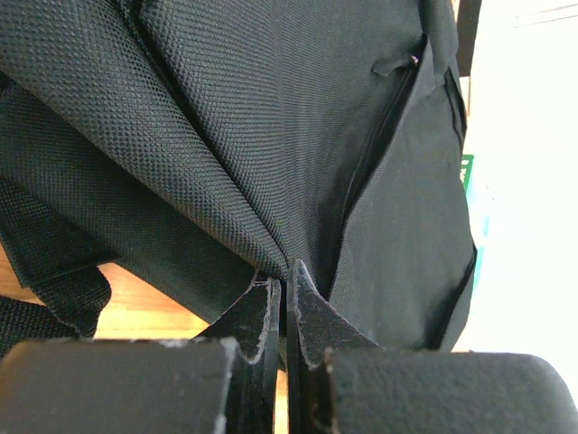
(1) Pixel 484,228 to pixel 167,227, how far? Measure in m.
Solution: 0.588 m.
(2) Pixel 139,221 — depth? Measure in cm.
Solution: 12.8 cm.
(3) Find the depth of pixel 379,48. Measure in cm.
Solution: 24.6 cm.
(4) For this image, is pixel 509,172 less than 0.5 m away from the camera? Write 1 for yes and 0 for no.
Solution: 0
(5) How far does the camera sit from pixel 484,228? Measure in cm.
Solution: 60.7 cm.
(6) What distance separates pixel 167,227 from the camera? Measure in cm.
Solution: 13.2 cm.
